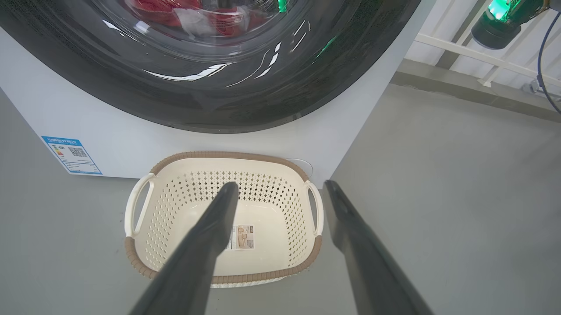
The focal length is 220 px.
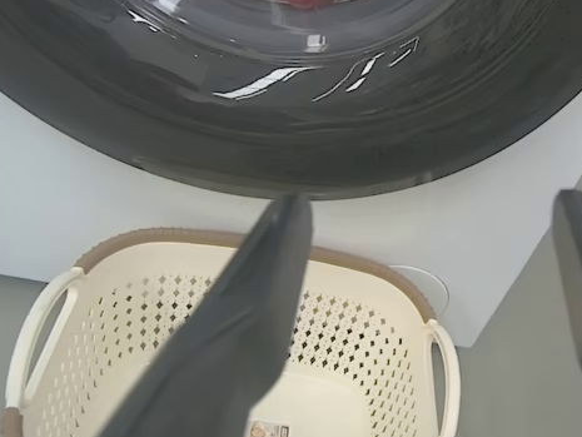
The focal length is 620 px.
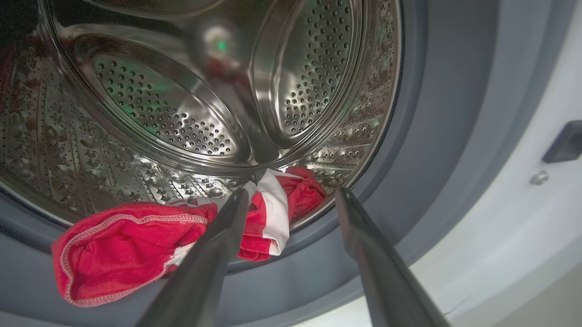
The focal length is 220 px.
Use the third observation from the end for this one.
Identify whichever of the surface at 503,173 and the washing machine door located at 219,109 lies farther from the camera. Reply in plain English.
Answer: Out of the surface at 503,173 and the washing machine door located at 219,109, the one further from the camera is the surface at 503,173.
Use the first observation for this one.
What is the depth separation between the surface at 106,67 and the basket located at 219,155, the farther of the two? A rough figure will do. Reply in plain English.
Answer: Taking the surface at 106,67 as the reference, the basket located at 219,155 is farther away by 158 mm.
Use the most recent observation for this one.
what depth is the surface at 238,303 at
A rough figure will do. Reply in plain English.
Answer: The camera sees the surface at 238,303 at a depth of 173 mm.
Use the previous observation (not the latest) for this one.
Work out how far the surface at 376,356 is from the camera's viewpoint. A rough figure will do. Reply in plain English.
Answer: The surface at 376,356 has a depth from the camera of 571 mm.
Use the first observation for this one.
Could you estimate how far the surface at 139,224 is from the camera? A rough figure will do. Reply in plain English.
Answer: From where the picture was taken, the surface at 139,224 is about 317 mm away.
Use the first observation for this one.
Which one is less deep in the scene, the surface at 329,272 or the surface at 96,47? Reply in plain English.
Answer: Of the surface at 329,272 and the surface at 96,47, nearest the camera position is the surface at 96,47.
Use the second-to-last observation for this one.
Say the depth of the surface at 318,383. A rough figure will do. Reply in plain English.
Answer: The surface at 318,383 sits 601 mm from the camera.
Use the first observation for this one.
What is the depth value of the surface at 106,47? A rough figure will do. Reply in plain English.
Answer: Looking through the camera, the surface at 106,47 is about 250 mm away.
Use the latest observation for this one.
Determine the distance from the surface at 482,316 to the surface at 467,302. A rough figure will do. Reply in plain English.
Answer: The segment joining the surface at 482,316 and the surface at 467,302 has a length of 16 mm.
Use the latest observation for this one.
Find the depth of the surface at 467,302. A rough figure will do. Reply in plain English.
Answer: The surface at 467,302 has a depth from the camera of 131 mm.
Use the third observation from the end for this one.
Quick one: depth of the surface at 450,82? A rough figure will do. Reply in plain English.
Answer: The depth of the surface at 450,82 is 1140 mm.
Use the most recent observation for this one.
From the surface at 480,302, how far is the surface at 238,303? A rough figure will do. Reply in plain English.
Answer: The estimated distance from the surface at 238,303 to the surface at 480,302 is 164 mm.
